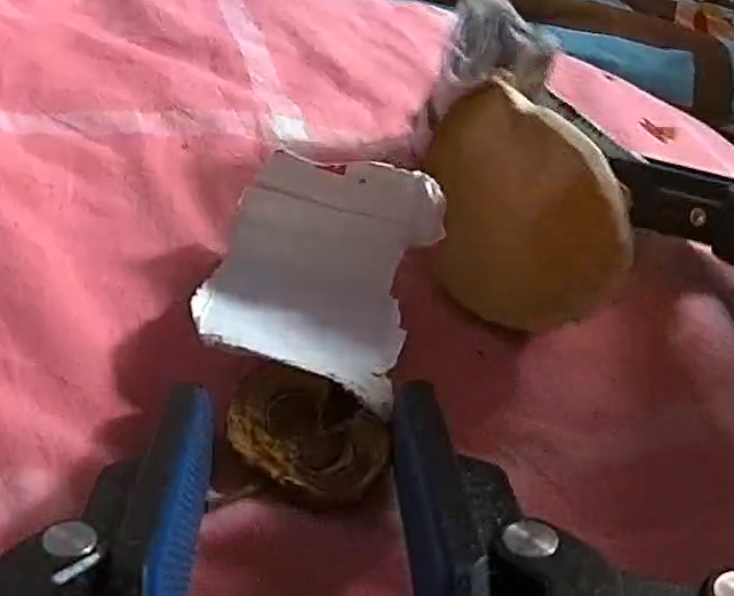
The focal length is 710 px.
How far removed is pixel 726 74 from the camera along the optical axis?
707 mm

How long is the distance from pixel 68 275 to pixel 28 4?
124 mm

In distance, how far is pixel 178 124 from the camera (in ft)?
0.575

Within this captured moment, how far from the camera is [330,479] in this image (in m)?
0.117

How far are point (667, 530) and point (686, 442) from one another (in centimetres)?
2.5

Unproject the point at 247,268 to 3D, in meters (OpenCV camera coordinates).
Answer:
(-0.022, -0.005, 0.129)

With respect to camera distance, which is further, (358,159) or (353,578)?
(358,159)

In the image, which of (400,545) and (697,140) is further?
(697,140)

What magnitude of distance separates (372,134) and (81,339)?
108 mm

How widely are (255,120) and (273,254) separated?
0.234ft

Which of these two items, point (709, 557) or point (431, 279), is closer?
point (709, 557)

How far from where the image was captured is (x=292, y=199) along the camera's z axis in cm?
12.9

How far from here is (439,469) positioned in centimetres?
9.4

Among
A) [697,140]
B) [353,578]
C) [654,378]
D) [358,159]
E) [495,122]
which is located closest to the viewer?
[353,578]

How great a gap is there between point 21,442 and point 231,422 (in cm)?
3.7

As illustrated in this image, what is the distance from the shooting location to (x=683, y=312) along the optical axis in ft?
0.593

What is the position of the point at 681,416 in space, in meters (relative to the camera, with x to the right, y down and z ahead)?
(0.075, 0.029, 0.154)

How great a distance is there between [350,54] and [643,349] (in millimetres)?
135

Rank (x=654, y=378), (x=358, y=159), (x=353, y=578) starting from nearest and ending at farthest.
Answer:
(x=353, y=578) < (x=654, y=378) < (x=358, y=159)

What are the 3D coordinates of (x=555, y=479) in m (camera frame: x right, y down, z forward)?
(0.038, 0.037, 0.135)

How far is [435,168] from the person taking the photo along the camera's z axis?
0.150 metres

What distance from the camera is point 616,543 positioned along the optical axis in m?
0.127

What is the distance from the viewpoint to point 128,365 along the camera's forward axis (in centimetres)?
12.5
